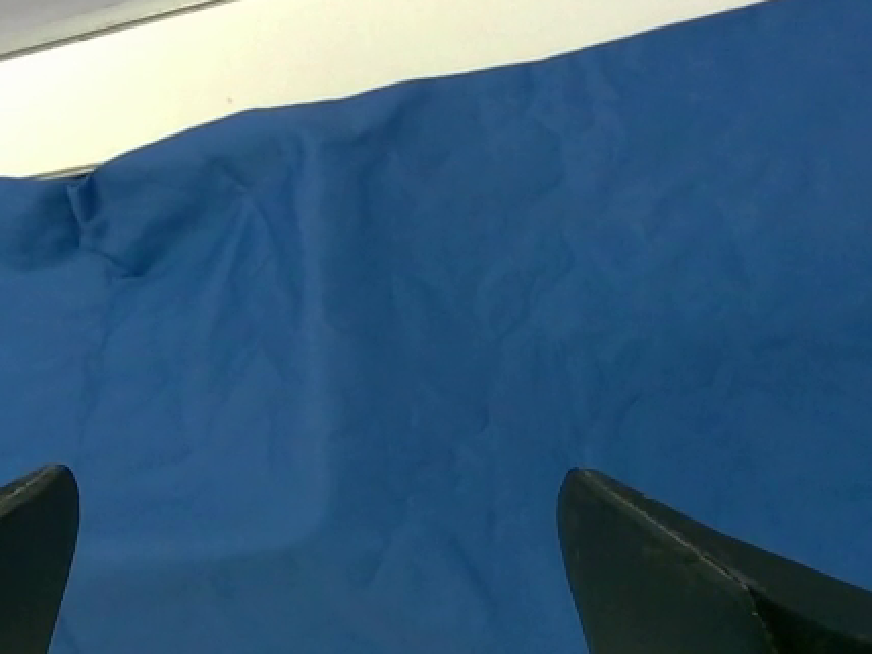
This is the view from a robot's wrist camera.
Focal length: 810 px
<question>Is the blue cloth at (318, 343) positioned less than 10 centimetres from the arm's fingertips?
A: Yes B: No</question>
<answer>B</answer>
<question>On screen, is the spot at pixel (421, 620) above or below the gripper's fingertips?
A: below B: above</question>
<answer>A</answer>
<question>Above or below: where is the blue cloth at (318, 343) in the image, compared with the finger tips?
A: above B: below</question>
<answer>A</answer>
